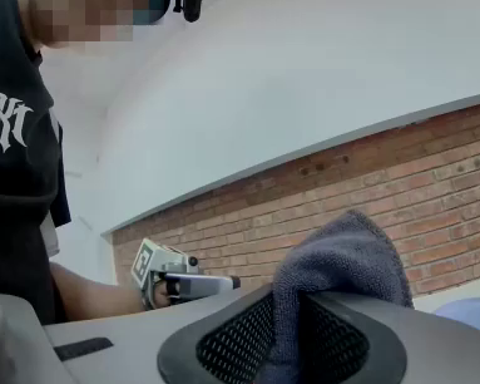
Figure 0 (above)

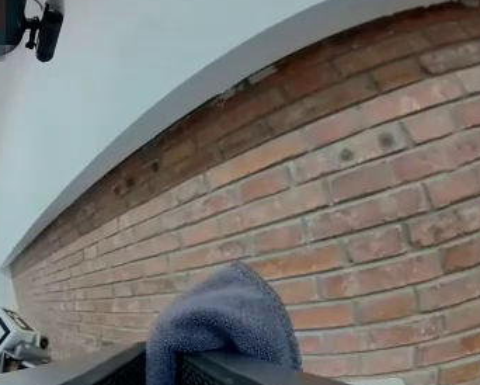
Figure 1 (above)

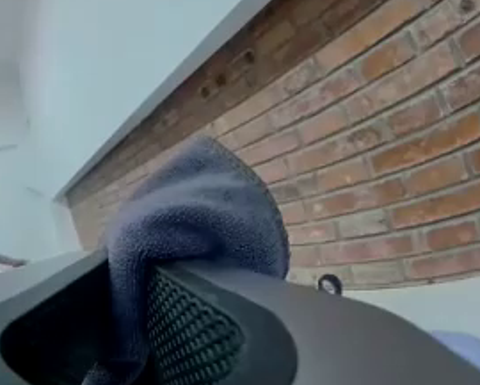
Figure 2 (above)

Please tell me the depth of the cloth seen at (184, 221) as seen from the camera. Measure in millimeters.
~99 mm
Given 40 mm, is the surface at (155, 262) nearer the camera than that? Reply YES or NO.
NO
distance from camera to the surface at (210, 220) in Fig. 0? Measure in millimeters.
~1121 mm
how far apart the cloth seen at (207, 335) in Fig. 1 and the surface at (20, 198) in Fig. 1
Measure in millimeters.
~1361 mm
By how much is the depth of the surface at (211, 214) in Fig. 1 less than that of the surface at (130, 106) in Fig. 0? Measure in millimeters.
1269 mm
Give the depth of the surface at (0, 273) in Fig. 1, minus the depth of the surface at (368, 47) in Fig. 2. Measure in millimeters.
658 mm
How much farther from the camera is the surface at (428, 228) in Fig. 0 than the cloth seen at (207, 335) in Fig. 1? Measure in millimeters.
397 mm
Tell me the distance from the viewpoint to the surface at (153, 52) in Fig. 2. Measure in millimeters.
~660 mm
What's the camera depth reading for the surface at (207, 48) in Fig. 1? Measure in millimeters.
~406 mm
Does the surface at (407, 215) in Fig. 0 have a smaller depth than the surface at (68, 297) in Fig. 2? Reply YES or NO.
NO
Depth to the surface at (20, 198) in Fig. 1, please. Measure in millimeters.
~764 mm
